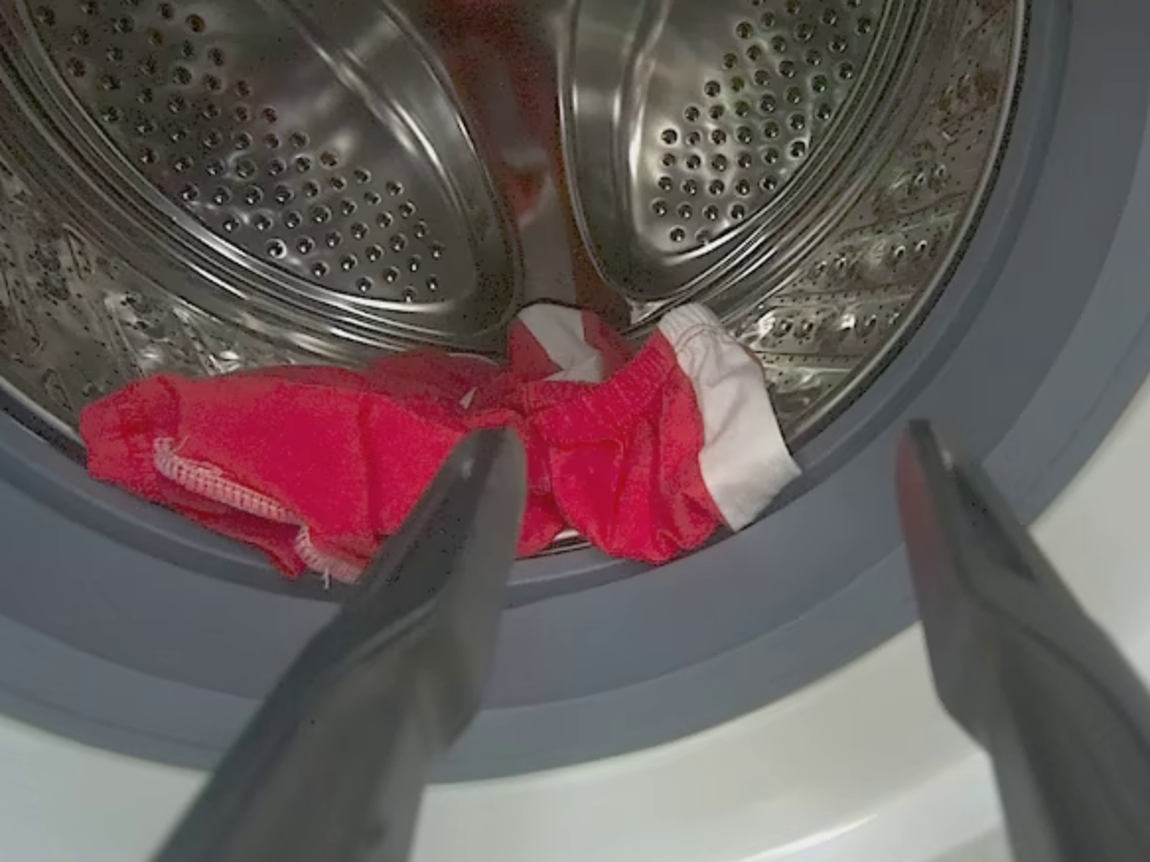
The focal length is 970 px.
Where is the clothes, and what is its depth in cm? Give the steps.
Location: (330, 468)
Edge pixels: (87, 463), (779, 428)
Span in the image = sqrt((779 - 87)**2 + (463 - 428)**2) = 693 px
Actual span ~ 19.6 cm
Distance from the camera = focal length * actual span / span in the image = 970 * 19.6 / 693 = 27.4 cm
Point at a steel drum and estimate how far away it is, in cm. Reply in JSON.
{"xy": [271, 83], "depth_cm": 49.5}
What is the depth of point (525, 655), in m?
0.270
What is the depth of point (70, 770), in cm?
23.3
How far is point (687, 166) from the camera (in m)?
0.525
